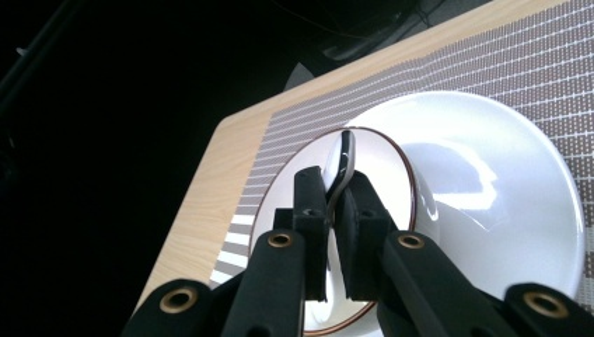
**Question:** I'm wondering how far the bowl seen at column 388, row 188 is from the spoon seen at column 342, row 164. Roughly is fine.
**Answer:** Close to 6 centimeters.

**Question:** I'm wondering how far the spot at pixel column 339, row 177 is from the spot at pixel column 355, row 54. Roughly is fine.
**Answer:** Close to 161 centimeters.

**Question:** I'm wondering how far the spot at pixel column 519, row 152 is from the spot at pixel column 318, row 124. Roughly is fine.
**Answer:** Close to 20 centimeters.

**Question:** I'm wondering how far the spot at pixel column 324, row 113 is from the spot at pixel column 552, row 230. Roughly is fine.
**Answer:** Close to 23 centimeters.

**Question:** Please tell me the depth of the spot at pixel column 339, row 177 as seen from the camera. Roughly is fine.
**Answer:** Somewhere near 9 centimeters.

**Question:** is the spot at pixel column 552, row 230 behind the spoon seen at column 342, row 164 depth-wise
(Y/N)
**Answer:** Y

